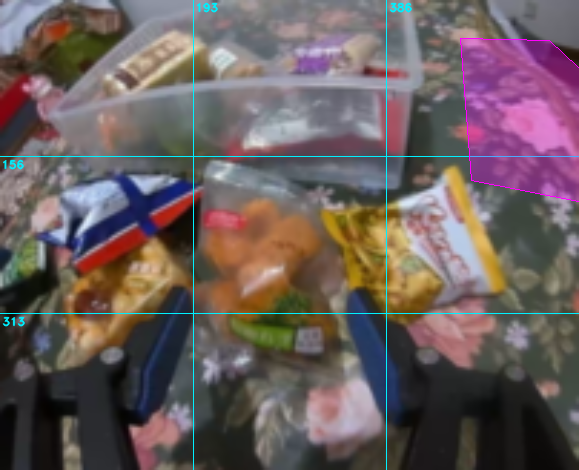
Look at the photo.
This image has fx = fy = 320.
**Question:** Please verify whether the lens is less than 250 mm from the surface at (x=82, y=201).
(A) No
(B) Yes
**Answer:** B

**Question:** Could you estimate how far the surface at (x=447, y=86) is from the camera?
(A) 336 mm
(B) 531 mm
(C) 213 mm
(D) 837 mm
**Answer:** C

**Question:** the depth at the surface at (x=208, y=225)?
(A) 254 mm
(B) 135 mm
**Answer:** B

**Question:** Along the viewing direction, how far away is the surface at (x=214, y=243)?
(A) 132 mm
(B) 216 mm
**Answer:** A

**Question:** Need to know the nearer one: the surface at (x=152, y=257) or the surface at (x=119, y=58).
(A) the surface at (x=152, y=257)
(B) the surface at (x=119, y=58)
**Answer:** A

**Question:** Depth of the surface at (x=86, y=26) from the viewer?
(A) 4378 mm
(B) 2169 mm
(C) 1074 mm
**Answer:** C

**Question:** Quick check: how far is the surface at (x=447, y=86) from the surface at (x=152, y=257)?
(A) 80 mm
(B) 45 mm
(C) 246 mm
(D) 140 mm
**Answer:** C

